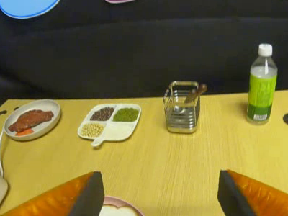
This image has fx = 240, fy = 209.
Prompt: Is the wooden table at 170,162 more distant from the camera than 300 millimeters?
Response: Yes.

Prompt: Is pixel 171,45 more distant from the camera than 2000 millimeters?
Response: No.

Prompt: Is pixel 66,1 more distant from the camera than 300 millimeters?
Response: Yes.

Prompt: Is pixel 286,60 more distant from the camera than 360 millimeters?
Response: Yes.

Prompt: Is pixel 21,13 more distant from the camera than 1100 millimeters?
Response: No.

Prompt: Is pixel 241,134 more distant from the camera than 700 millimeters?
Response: No.

